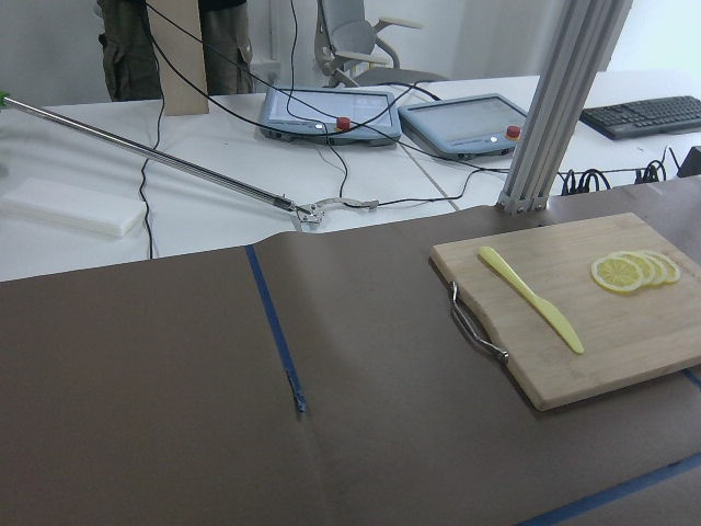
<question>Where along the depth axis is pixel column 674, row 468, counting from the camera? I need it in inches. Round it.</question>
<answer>Approx. 18 inches.</answer>
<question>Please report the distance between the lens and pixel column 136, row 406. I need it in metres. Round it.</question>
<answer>Approx. 0.45 metres.</answer>
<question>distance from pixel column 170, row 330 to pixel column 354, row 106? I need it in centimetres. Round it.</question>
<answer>Approx. 78 centimetres.</answer>
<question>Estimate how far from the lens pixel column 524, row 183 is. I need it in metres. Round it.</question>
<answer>Approx. 0.70 metres.</answer>
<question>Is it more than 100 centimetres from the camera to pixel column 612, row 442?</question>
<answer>No.</answer>
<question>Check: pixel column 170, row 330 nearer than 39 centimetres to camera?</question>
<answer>No.</answer>
